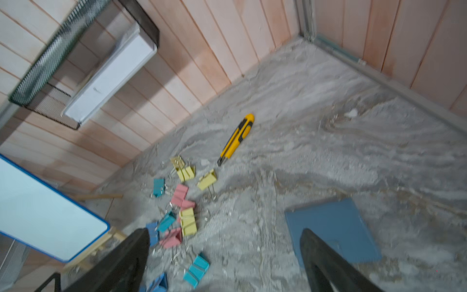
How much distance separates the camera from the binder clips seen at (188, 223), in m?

0.382

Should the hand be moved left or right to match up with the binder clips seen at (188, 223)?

left

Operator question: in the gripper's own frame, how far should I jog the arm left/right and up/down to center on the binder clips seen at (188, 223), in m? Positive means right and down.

-0.085, 0.236

